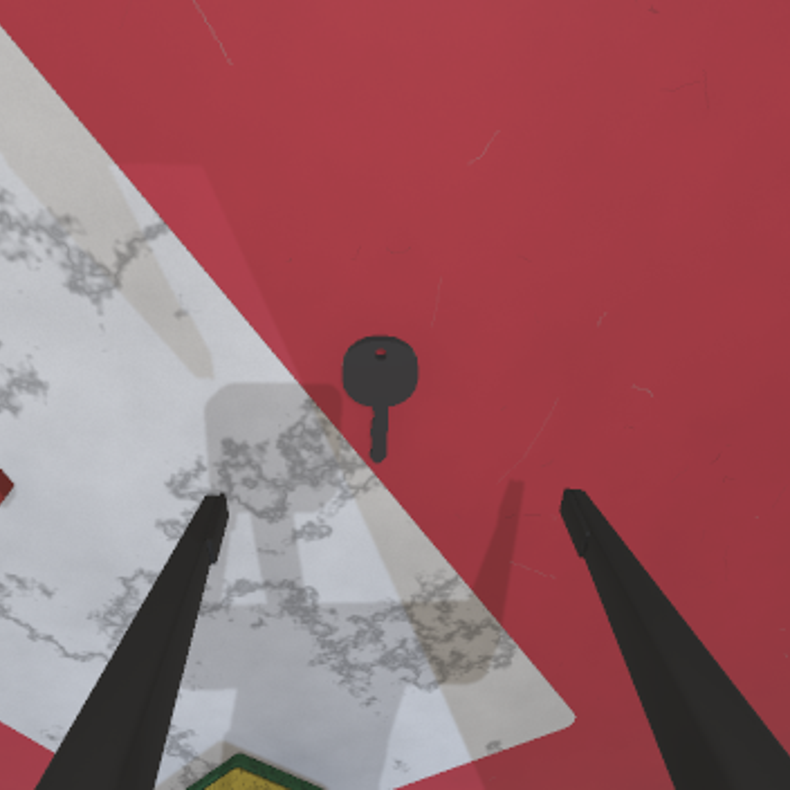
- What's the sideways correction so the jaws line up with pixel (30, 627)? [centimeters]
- About 14.7 cm left.
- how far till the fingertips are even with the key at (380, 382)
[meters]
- Looks like 0.031 m.
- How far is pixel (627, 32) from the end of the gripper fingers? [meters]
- I estimate 0.133 m.
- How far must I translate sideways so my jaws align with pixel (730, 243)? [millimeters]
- Looks like 97 mm right.
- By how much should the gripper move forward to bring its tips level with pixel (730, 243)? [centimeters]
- 3.4 cm in the pointing direction.
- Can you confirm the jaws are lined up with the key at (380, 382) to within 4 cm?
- yes
